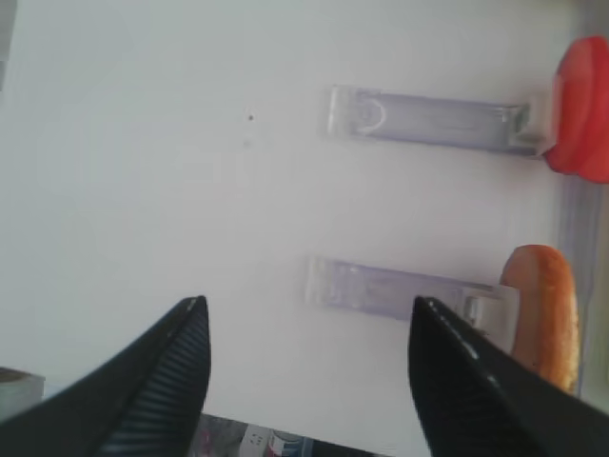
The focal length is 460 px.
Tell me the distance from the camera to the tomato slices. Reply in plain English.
It's 26.8 centimeters away.
